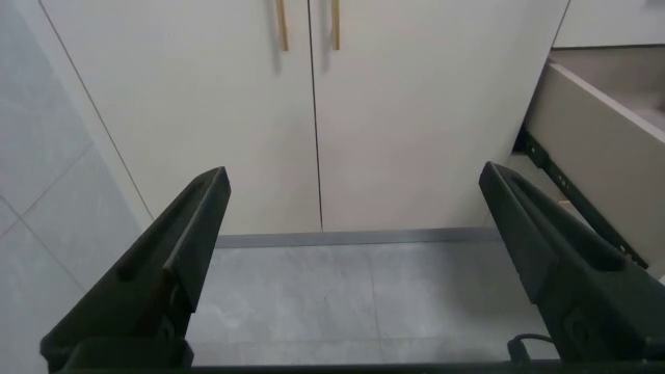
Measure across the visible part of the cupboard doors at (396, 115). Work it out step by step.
True span ≈ 40.9 cm
Edge pixels: (317, 115), (522, 115)
Apparent span = 522 − 317 = 205 px
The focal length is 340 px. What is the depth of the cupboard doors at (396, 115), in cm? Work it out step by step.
Depth = focal length × true span / apparent span = 340 × 40.9 / 205 = 67.8 cm
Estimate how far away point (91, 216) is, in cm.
64.0
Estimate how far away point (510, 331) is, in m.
0.776
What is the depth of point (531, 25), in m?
0.555
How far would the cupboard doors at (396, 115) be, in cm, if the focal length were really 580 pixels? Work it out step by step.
Depth = focal length × true span / apparent span = 580 × 40.9 / 205 = 115.7 cm
